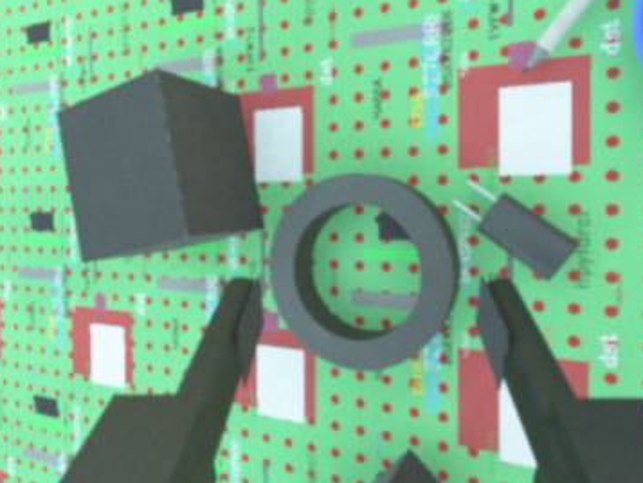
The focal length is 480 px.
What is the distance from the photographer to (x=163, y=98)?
25.5cm

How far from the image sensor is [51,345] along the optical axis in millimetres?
420

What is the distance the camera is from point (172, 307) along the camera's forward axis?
14.16 inches

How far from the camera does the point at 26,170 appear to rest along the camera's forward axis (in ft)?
1.38

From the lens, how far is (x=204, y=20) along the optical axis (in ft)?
1.08

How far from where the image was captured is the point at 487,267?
10.20 inches

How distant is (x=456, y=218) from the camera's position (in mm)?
264

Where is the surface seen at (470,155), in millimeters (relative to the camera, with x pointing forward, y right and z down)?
(258, 82, -47)

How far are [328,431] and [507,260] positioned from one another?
0.505ft

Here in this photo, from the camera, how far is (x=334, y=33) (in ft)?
0.94

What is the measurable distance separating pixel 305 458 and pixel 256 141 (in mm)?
207

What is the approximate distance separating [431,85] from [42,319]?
36.6cm

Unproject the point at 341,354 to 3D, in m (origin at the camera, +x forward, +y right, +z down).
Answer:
(0.275, 0.012, 0.063)
